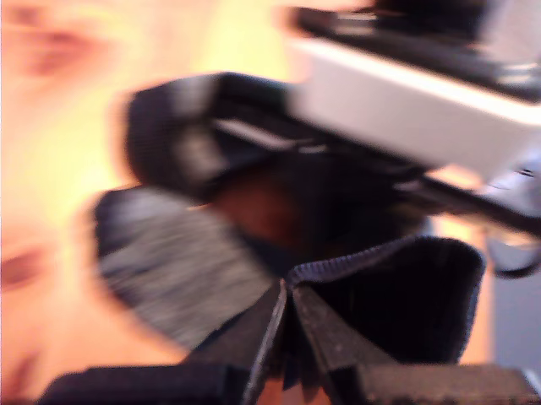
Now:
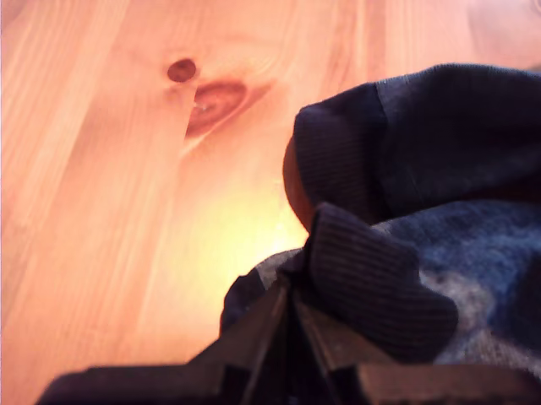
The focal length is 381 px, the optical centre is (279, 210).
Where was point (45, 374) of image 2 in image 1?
out of view
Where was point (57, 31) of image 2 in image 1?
out of view
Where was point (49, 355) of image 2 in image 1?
out of view
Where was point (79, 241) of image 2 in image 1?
out of view
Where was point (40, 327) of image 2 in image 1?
out of view
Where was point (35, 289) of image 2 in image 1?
out of view
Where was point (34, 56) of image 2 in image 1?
out of view
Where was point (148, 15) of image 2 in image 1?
out of view
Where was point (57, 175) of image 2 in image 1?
out of view
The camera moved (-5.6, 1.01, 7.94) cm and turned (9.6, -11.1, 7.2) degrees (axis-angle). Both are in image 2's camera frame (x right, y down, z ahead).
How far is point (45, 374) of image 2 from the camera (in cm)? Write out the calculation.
Match in image 1: out of view, so can't triangulate
Depth by eye ≈ 13.3 cm
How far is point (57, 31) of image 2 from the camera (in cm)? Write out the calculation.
Match in image 1: out of view, so can't triangulate
Depth by eye ≈ 19.4 cm
